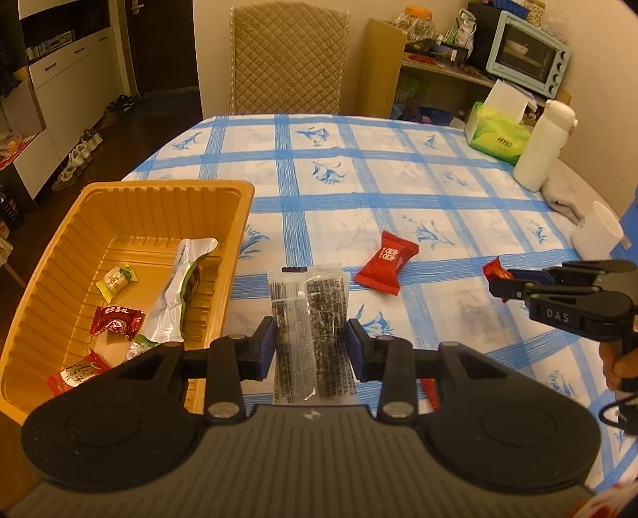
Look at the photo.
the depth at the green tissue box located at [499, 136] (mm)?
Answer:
The camera is 482 millimetres from the green tissue box located at [499, 136].
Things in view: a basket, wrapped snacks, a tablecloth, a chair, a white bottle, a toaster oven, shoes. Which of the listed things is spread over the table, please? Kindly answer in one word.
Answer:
Tablecloth
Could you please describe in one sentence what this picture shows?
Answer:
A black gripper is held over a dining table with a blue and white checked tablecloth, where an orange basket holds some small wrapped snacks and a few more packets lie on the cloth, while a second black gripper is held at the right.
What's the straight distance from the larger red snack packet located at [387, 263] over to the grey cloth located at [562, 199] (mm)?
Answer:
Looks like 438 millimetres.
